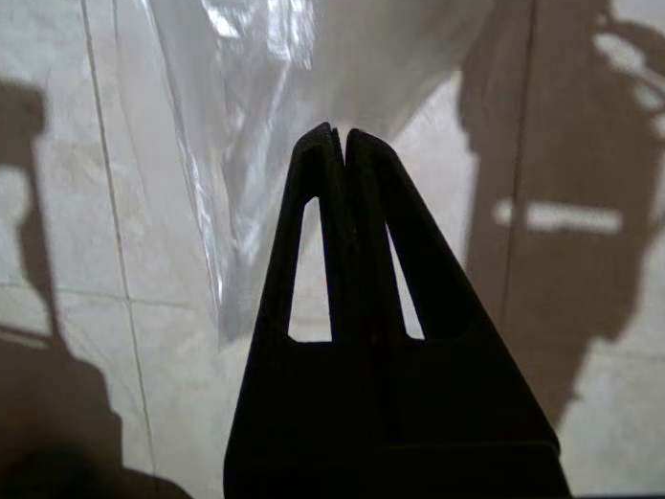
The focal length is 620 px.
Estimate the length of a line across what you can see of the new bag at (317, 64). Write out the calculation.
Actual span: about 24.9 cm
Edge pixels: (120, 89), (471, 46)
Apparent span = sqrt((471 - 120)^2 + (89 - 46)^2) = 354 px
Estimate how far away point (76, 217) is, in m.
0.509
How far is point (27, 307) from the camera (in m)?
0.560
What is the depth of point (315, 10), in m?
0.393
